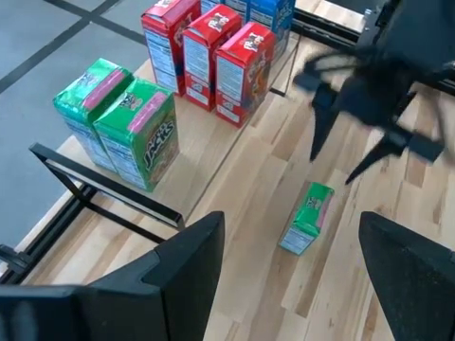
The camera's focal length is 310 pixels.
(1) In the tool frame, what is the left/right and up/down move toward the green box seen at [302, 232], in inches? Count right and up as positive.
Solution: (+1.4, -6.6)
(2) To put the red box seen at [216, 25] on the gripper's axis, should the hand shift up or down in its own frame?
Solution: up
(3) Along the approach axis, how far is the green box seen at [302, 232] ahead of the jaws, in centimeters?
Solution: 27.5
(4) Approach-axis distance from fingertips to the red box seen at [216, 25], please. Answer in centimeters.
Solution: 30.5
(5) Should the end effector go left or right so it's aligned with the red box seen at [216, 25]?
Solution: left
